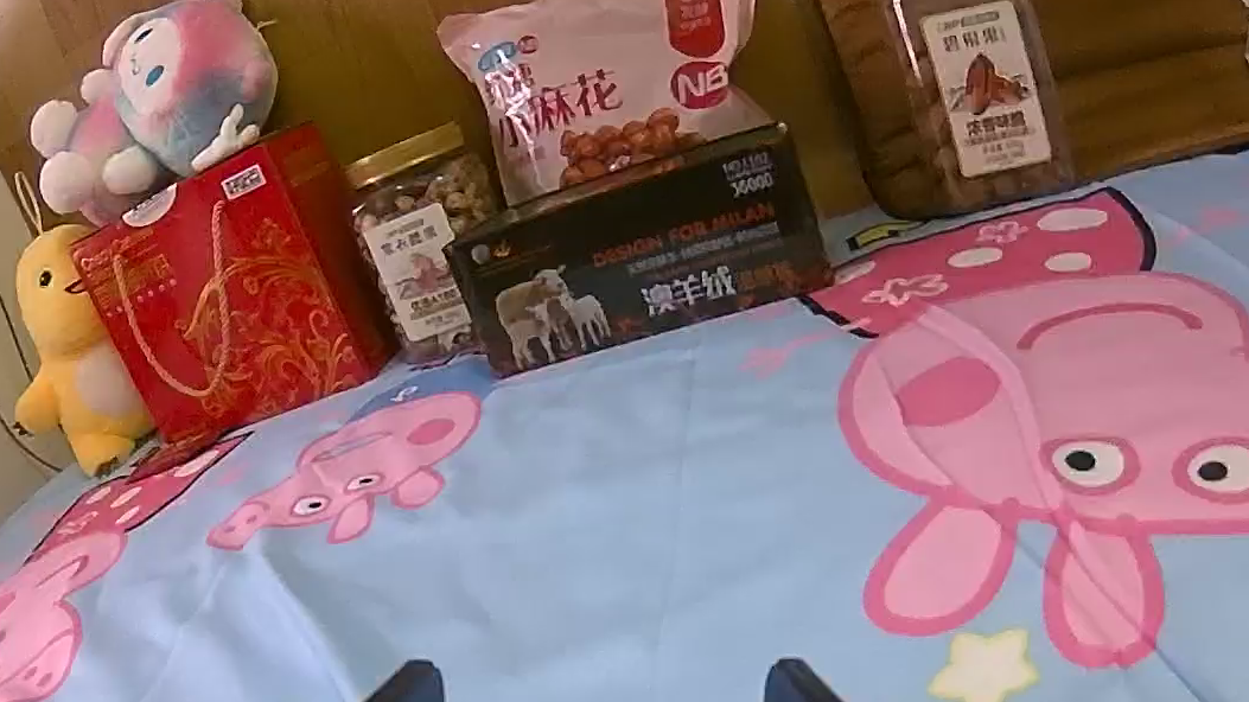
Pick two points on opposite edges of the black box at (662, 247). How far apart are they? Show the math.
Real size ≈ 19.4 cm
Edge pixels: (470, 310), (811, 200)
Size in pixels = √((811 − 470)² + (310 − 200)²) = 358 px
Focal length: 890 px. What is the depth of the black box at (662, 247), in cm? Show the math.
Depth = focal length × real size ÷ size in pixels = 890 × 19.4 ÷ 358 = 48.2 cm
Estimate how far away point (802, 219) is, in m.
0.43
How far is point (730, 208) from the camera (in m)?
0.43
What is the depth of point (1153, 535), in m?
0.21
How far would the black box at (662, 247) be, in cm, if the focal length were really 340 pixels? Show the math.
Depth = focal length × real size ÷ size in pixels = 340 × 19.4 ÷ 358 = 18.4 cm
